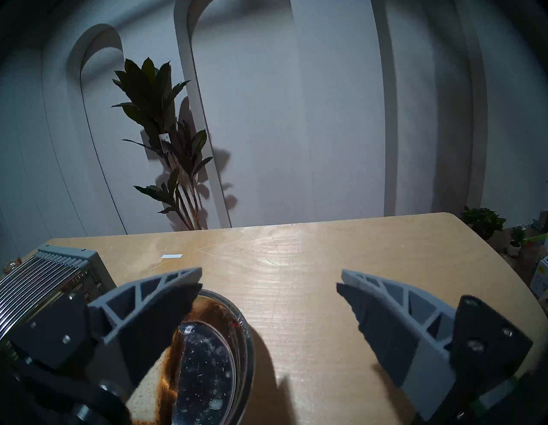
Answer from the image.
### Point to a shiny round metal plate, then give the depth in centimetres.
(241,342), 17cm

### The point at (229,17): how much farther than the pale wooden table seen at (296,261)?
~99cm

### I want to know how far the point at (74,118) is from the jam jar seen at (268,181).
not in view

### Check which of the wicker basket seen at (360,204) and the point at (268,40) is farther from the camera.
not in this picture

